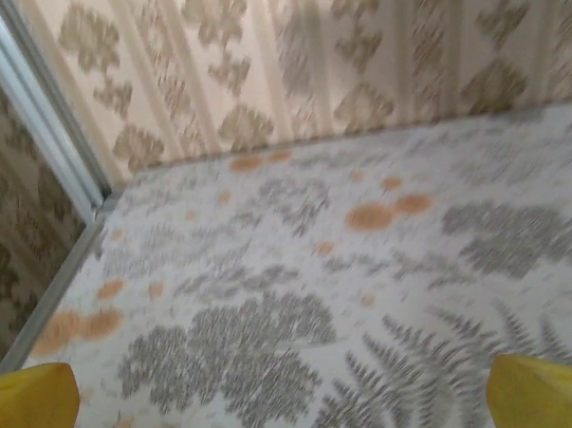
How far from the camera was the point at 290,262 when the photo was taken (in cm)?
34.1

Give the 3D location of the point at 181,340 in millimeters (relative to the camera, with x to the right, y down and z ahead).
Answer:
(-77, 93, 297)

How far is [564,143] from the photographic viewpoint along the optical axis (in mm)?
403

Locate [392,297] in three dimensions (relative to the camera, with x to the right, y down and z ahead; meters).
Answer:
(0.076, 0.060, 0.293)

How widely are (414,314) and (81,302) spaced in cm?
27.5

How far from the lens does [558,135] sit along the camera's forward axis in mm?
415

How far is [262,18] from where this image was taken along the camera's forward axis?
43.1cm

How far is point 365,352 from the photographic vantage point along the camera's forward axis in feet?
0.860

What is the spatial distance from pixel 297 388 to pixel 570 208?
258 mm

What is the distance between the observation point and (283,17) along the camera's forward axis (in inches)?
16.92

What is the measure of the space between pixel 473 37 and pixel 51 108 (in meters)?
0.466

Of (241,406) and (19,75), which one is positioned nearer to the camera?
(241,406)

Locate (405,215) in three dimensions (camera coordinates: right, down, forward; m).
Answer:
(0.104, 0.001, 0.362)

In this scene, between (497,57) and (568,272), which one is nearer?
(568,272)

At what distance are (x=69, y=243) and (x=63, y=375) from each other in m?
0.472

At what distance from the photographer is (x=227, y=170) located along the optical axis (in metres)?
0.487

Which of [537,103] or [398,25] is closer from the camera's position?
[398,25]

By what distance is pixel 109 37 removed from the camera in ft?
1.462

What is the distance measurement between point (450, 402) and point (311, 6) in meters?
0.376

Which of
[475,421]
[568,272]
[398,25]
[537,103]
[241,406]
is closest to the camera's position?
[475,421]

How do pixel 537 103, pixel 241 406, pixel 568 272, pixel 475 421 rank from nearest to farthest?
pixel 475 421, pixel 241 406, pixel 568 272, pixel 537 103

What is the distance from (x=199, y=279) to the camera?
1.132ft

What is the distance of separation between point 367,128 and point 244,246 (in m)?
0.228
